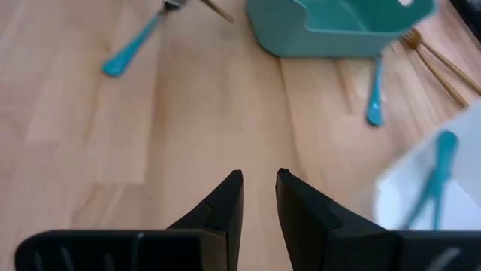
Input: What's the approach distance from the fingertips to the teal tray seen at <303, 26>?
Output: Around 6.5 in to go.
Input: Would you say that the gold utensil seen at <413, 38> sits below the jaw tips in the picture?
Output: No.
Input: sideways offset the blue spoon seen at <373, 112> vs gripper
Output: 5.7 in right, more or less.
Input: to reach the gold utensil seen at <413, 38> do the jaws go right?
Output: yes
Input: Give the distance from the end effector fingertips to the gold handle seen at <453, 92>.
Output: 14.5 in.
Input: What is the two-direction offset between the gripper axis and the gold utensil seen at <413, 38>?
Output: Go 9.6 in right and 2.6 in up.
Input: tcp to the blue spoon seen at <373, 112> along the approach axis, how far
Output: About 7.0 in along the axis.
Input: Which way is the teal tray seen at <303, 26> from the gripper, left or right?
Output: Right, as far as I can tell.
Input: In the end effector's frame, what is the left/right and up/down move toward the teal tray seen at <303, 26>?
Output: Shift 2.0 in right and 2.9 in up.
